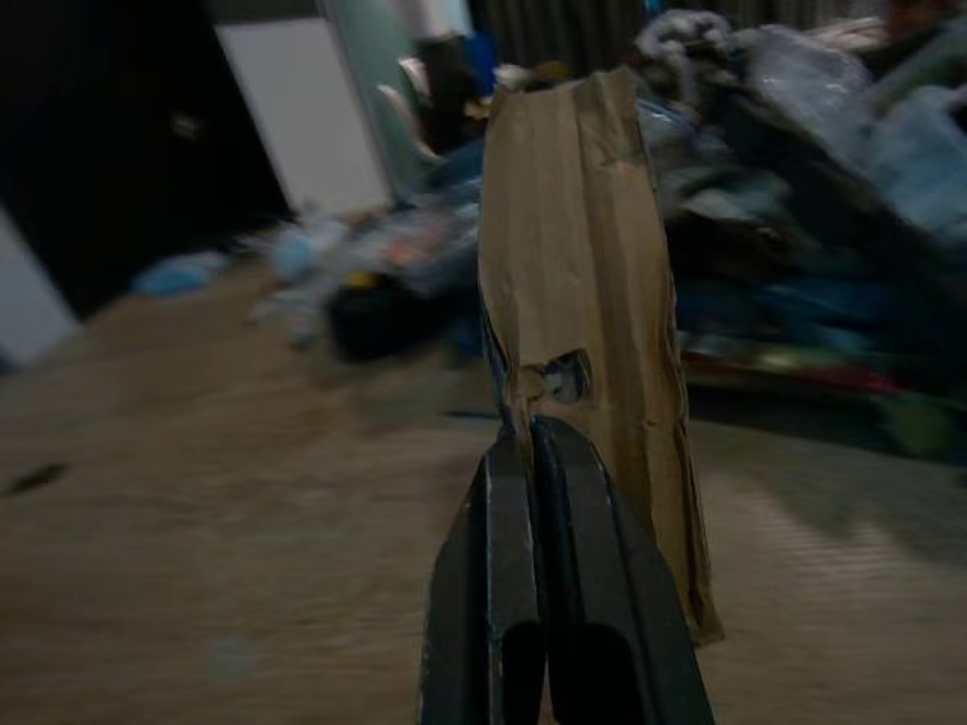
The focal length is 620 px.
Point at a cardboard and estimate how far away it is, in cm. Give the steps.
Position in the image: (576, 275)
Edges: (501, 383), (677, 353)
Apparent size = sqrt((677 - 501)^2 + (383 - 353)^2) = 179 px
Real size ≈ 3.8 cm
Depth = focal length * real size / apparent size = 620 * 3.8 / 179 = 13.2 cm
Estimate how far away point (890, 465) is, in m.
0.203
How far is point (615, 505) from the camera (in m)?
0.084
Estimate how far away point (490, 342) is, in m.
0.139
